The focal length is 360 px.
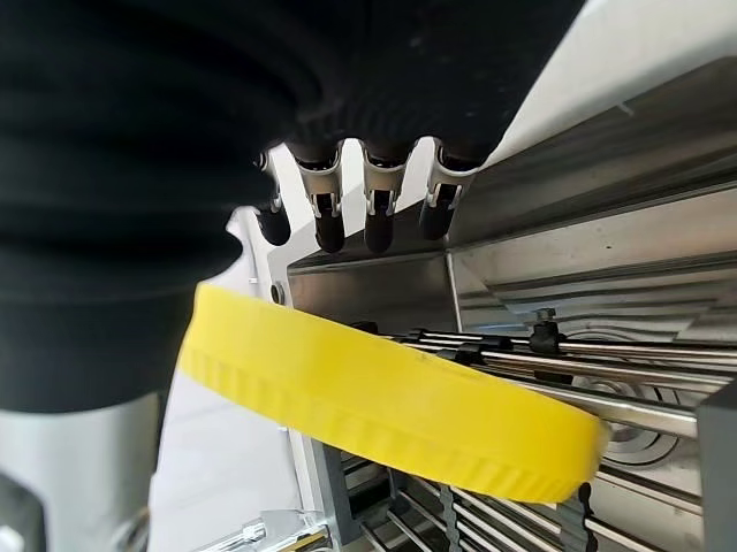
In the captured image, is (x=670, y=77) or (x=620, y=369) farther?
(x=620, y=369)

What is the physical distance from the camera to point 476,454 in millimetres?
132

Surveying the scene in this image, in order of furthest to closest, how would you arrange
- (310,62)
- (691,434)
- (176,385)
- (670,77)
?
(176,385), (691,434), (670,77), (310,62)

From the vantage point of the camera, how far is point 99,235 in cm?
4.7

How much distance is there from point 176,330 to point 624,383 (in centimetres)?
18.3

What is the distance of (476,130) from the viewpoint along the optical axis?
83 mm

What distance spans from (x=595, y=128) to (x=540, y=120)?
0.015m

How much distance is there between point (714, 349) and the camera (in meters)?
0.148

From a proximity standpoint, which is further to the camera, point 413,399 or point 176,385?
point 176,385

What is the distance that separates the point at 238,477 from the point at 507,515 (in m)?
0.351

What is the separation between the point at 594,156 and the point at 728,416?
0.320ft

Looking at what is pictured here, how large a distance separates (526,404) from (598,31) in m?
0.120

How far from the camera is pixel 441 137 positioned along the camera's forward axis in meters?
0.087

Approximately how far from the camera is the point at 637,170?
6.43 inches

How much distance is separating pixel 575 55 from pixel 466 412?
4.52 inches

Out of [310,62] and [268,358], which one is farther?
[268,358]

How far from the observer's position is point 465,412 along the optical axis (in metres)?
0.134

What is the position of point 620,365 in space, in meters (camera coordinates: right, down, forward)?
(0.117, 0.031, 0.157)

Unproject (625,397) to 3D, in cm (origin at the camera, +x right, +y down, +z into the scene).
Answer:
(11.1, 4.1, 14.5)

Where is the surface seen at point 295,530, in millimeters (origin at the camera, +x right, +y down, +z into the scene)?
(-61, 269, 413)

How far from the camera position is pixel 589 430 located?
14.8 centimetres

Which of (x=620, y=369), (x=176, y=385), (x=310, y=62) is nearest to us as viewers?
(x=310, y=62)

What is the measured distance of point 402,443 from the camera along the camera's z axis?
0.132 metres
